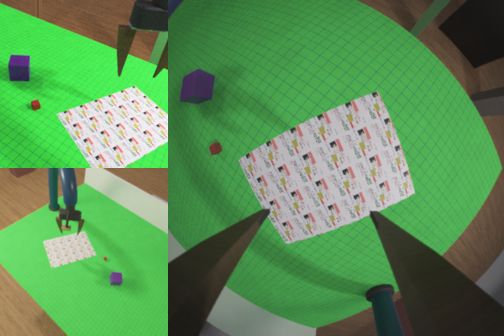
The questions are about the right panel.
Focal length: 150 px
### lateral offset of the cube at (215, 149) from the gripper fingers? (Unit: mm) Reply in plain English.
In the left-right direction, the cube at (215, 149) is displaced from the claw by 224 millimetres to the left.

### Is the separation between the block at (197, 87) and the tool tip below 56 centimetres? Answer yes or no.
yes

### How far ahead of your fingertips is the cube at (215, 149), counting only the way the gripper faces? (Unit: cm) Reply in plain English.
Along where the gripper points, the separation between its tips and the cube at (215, 149) is 13.6 centimetres.

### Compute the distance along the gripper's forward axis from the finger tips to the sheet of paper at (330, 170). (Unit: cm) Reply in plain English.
Ignoring sideways offset, the sheet of paper at (330, 170) is ahead of the fingertips along the approach axis by 15.1 centimetres.

